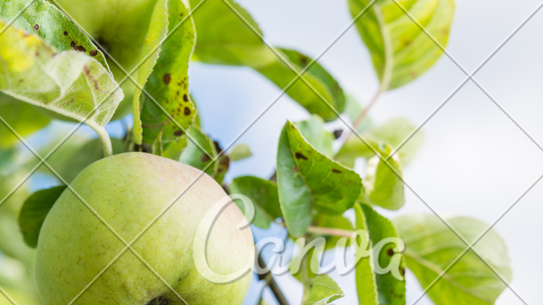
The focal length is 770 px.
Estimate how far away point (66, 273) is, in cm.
24.9
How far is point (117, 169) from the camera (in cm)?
25.3
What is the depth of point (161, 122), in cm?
28.5
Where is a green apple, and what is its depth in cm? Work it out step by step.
Pixel: (167, 247)
Opposite edges: (35, 259), (254, 256)
Size in pixels = sqrt((254 - 35)^2 + (259 - 256)^2) = 219 px
Real size ≈ 7.2 cm
Distance = focal length * real size / size in pixels = 770 * 7.2 / 219 = 25.3 cm
